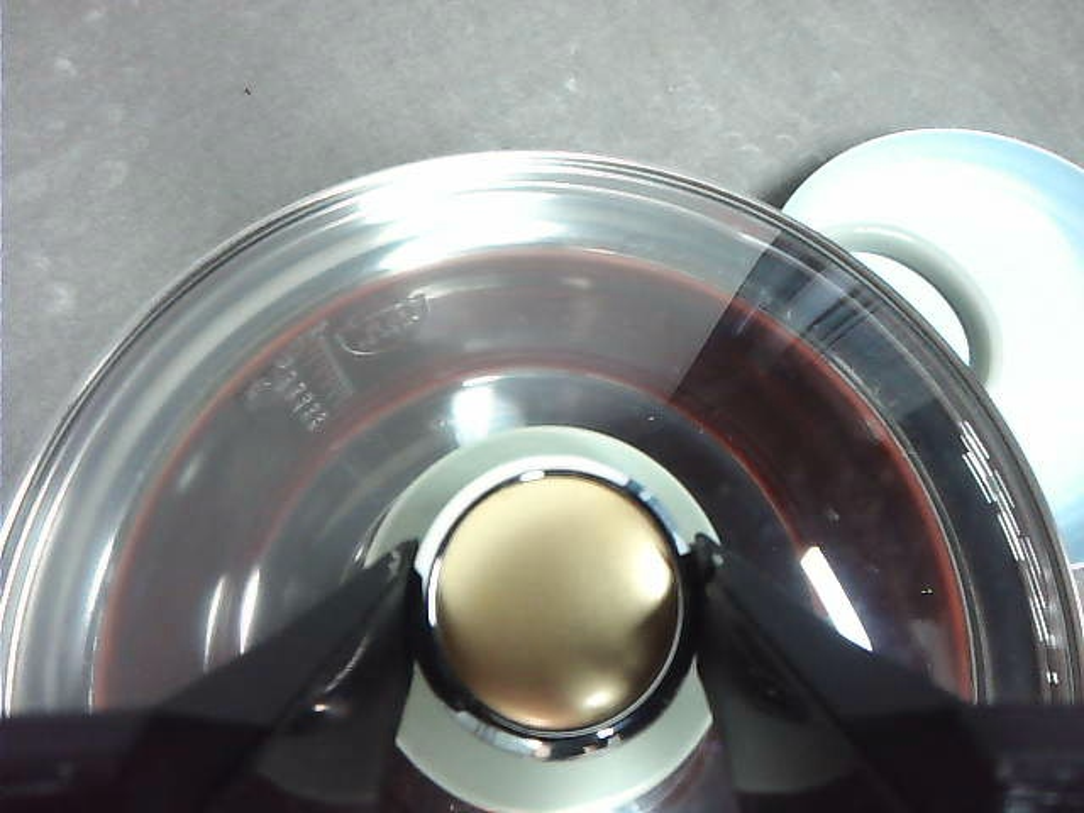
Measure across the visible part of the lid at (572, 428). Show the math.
Real size ≈ 22.2 cm
Opposite edges: (54, 435), (1000, 424)
Size in the image = sqrt((1000 - 54)^2 + (435 - 424)^2) = 946 px
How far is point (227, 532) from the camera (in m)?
0.204
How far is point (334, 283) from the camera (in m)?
0.197
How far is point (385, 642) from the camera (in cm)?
11.1
